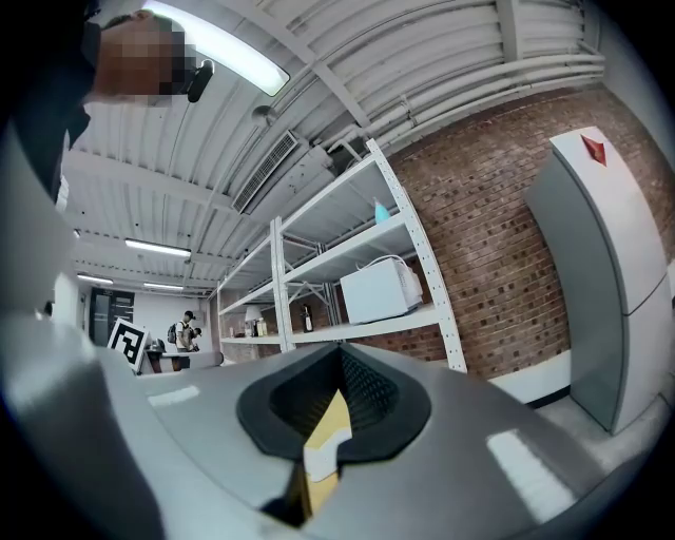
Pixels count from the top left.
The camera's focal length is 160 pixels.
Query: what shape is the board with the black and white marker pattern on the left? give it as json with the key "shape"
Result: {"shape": "square"}
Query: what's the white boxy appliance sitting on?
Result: a white metal shelf
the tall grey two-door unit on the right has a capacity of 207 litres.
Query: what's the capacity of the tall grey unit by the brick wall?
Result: 207 litres
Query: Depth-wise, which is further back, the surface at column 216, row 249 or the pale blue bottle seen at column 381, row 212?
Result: surface at column 216, row 249
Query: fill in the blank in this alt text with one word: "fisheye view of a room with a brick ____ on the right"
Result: wall
